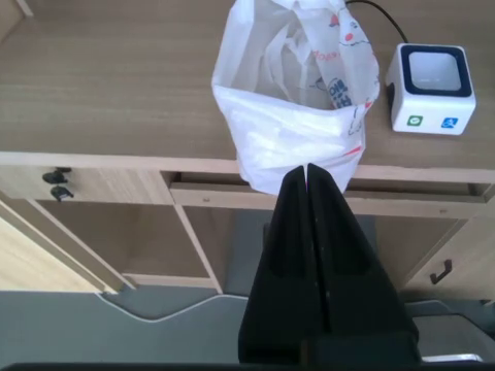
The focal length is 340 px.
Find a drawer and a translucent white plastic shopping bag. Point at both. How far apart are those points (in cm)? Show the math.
Drawer: pixel (122, 186), depth ≈ 54.7 cm
Translucent white plastic shopping bag: pixel (296, 81), depth ≈ 54.0 cm
Offset in the image plane ≈ 32.5 cm
Depth offset = 54.7 - 54.0 = 0.7 cm
Straight-line distance = √(offset in the image plane² + depth offset²) = √(32.5² + 0.7²) = 32.5 cm
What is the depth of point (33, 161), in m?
0.475
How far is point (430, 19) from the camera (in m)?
0.656
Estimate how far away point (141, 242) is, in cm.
104.6
